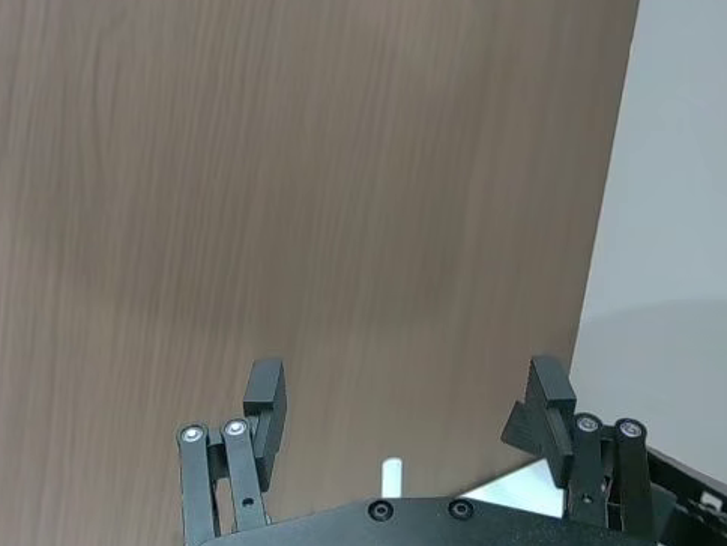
Seen from the camera, of point 497,433 and point 299,387 the further one is point 497,433.
The distance between the camera and point 116,44 comes out to 12 in.
Between point 9,433 and point 591,128, the one lying at greater depth is point 591,128.
Looking through the camera, point 457,107 is about 19 in away.
Measured from the camera, point 105,504 is 14 in away.
